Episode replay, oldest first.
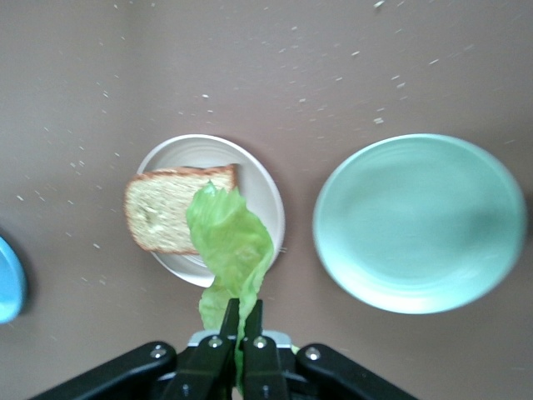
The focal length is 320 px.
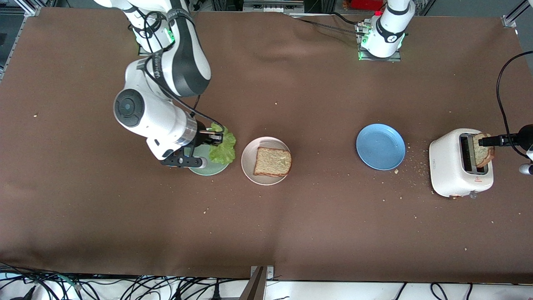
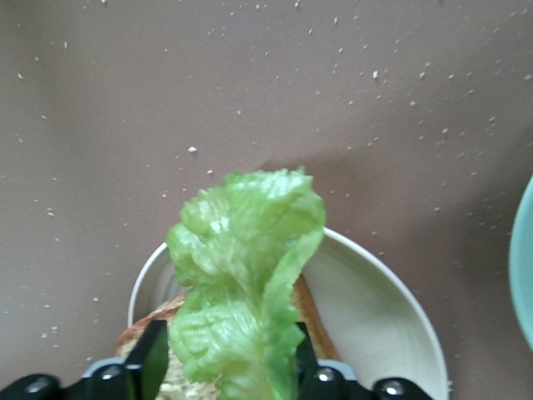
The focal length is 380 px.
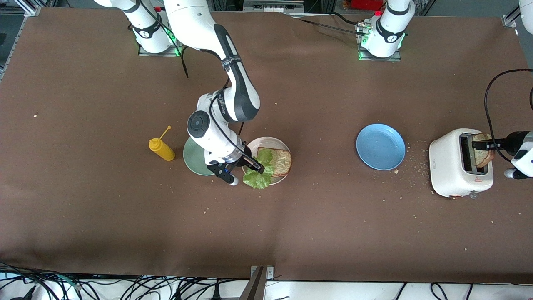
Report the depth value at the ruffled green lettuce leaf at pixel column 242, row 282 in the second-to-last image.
Approximately 0.155 m.
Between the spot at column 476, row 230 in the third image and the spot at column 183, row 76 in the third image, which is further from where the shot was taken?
I'd go with the spot at column 183, row 76 in the third image.
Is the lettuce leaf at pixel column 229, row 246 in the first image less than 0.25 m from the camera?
Yes
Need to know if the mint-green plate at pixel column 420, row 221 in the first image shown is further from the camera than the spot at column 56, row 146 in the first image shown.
No
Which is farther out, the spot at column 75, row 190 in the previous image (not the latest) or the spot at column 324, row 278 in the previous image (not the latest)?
Probably the spot at column 75, row 190 in the previous image (not the latest).
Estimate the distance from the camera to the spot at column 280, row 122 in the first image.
Around 0.359 m.
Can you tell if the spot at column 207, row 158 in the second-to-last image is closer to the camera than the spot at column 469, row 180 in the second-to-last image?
No
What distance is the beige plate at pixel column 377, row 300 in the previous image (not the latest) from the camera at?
Approximately 0.205 m.
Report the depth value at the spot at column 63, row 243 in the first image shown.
Close to 0.506 m.
